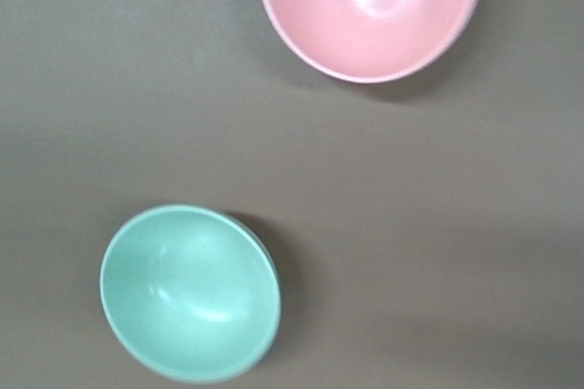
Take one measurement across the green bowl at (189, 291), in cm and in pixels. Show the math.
Actual span ≈ 13.4 cm
Edge pixels: (101, 294), (279, 294)
Span in pixels = 279 − 101 = 178 px
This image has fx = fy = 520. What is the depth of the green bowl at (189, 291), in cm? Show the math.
Distance = focal length × actual span / span in pixels = 520 × 13.4 / 178 = 39.1 cm
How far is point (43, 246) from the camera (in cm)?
43.7
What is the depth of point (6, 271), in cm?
44.6
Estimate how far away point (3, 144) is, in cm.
41.8
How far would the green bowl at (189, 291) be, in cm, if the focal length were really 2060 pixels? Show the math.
Distance = focal length × actual span / span in pixels = 2060 × 13.4 / 178 = 155.1 cm
